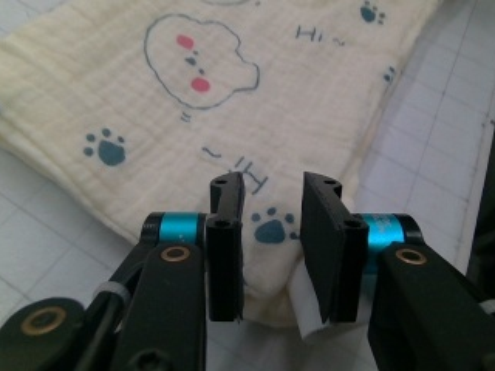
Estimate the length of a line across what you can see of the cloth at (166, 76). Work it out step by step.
Actual size ≈ 15.0 cm
Edge pixels: (39, 17), (358, 166)
Apparent size = √((358 − 39)² + (166 − 17)²) = 352 px
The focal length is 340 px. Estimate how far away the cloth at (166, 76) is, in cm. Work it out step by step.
Depth = focal length × actual size ÷ apparent size = 340 × 15.0 ÷ 352 = 14.5 cm
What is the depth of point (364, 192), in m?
0.14
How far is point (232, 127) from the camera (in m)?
0.15
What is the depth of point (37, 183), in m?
0.12
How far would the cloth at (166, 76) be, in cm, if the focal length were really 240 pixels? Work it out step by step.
Depth = focal length × actual size ÷ apparent size = 240 × 15.0 ÷ 352 = 10.2 cm
